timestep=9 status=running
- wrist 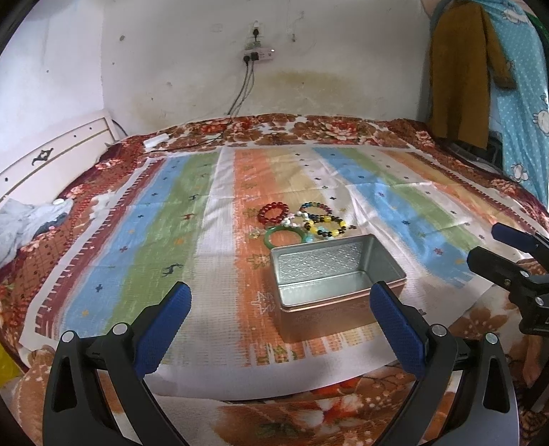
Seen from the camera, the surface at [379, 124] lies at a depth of 111.4 cm.
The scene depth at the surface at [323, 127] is 106.8 cm.
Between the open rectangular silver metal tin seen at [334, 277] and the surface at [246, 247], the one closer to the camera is the open rectangular silver metal tin seen at [334, 277].
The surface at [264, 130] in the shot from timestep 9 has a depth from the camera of 105.4 cm.
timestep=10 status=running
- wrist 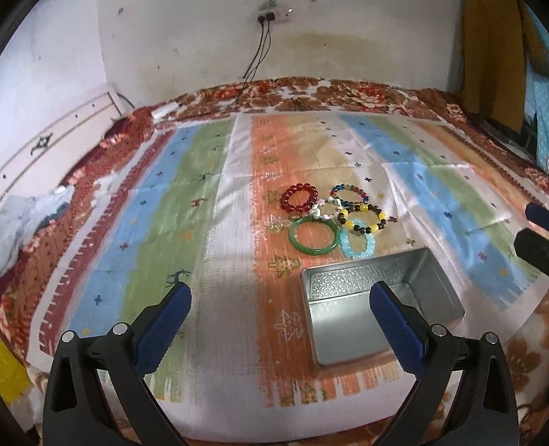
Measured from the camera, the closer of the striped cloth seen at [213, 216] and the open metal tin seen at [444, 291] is the open metal tin.
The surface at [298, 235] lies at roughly 32.0 cm from the camera.
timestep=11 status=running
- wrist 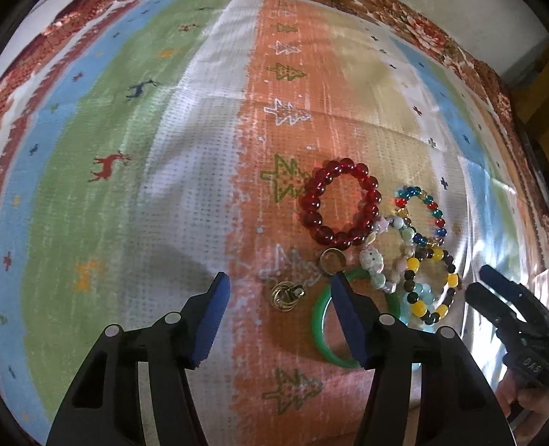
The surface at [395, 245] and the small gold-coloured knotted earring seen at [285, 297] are 10.2 cm apart.
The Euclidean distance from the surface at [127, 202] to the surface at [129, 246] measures 3.0 cm.
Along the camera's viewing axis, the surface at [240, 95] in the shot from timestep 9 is 106.0 cm out.
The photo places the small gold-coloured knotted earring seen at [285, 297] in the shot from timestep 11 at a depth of 13.3 cm.
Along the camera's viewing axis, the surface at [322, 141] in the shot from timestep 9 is 98.2 cm out.
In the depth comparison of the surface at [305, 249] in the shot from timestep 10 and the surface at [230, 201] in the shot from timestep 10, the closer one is the surface at [305, 249] in the shot from timestep 10.
